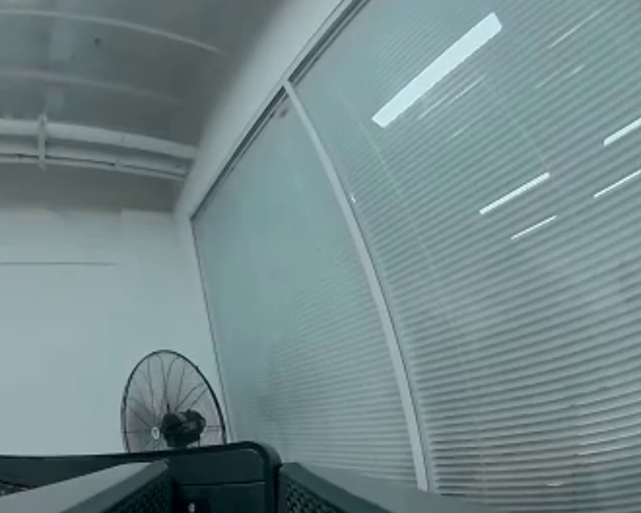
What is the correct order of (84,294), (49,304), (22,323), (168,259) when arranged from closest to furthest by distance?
(22,323)
(49,304)
(84,294)
(168,259)

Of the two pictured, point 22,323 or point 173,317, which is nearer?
point 22,323

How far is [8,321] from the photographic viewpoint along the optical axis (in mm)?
933

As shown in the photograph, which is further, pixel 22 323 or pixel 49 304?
pixel 49 304

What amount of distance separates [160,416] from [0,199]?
5.658ft

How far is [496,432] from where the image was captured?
2.049 feet

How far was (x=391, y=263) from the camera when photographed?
888 millimetres

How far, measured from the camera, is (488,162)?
0.727 metres

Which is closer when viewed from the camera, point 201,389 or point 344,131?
point 344,131

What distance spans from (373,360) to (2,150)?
2072 millimetres

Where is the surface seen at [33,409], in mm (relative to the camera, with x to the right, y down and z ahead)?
(-1338, 694, 834)

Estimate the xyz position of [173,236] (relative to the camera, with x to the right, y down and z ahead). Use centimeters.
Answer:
(-101.6, -17.5, 191.5)

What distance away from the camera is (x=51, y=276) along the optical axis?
1.210m

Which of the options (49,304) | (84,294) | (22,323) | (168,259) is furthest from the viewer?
(168,259)

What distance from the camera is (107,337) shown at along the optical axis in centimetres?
127.5

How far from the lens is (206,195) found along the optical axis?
1.672 m

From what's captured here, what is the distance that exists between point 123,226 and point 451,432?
2.062m

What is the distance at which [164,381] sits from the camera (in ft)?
3.711

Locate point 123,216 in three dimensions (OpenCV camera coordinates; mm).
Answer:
(-1320, -329, 1736)

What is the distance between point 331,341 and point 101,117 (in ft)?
7.294

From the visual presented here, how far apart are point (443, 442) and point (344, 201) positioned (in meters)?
0.776

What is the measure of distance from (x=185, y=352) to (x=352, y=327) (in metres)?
1.086

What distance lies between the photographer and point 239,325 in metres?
1.364
